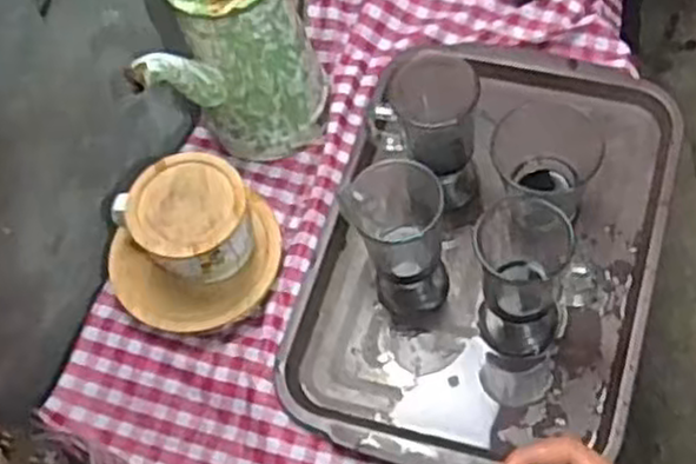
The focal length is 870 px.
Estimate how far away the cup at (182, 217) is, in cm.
78.2
